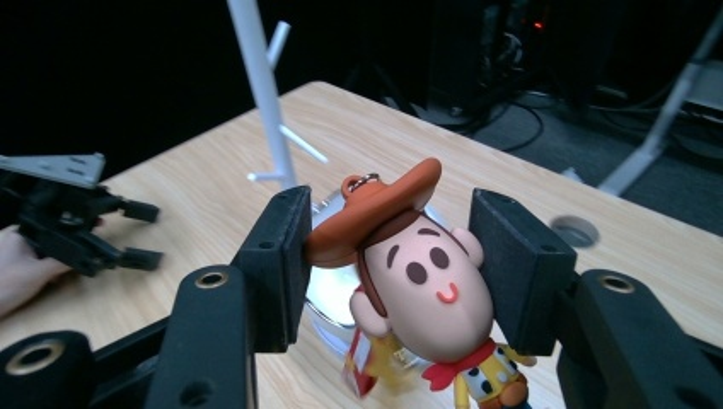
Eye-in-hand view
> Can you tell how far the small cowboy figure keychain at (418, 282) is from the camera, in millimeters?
around 87 mm
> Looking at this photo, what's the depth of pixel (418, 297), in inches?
around 3.4 in
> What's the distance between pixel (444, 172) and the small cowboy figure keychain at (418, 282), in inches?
around 16.8 in
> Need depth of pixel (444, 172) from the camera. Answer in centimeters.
around 49.6 cm
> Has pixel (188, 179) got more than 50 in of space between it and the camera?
no
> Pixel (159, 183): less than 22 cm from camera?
no
